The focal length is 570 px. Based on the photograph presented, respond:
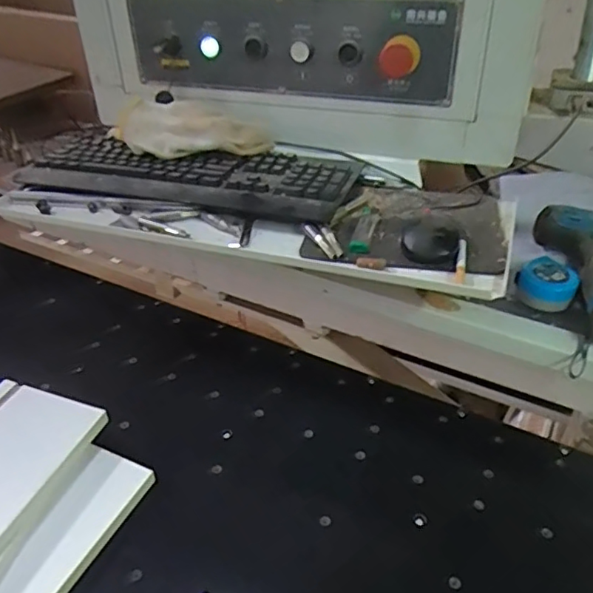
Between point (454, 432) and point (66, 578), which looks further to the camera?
point (454, 432)

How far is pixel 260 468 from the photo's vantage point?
0.676 meters

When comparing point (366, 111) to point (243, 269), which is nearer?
point (366, 111)

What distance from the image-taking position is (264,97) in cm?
74.7

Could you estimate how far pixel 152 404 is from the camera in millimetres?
769

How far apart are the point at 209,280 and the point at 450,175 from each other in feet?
2.013

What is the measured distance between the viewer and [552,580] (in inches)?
22.15

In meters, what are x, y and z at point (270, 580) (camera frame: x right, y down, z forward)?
(-0.027, 0.287, 0.576)

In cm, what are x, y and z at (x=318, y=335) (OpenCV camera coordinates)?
(4.7, 8.3, 121.7)

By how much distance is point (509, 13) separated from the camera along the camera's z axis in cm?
62.8

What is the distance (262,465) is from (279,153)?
1.318ft

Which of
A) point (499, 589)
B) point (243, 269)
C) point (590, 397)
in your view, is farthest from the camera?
point (243, 269)

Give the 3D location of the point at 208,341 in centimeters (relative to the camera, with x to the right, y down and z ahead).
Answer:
(-13.2, 6.7, 85.6)

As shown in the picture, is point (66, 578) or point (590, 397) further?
point (590, 397)

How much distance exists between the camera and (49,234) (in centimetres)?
214.5

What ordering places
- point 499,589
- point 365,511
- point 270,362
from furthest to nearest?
point 270,362, point 365,511, point 499,589

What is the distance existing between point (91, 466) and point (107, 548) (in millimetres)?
98

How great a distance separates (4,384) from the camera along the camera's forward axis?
2.386 feet

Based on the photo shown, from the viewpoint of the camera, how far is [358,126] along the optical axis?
76.8 centimetres

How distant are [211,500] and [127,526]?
0.305 feet

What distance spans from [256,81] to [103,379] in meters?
0.466

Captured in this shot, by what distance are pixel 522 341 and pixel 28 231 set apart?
199.6 cm

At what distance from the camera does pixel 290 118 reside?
2.474 ft
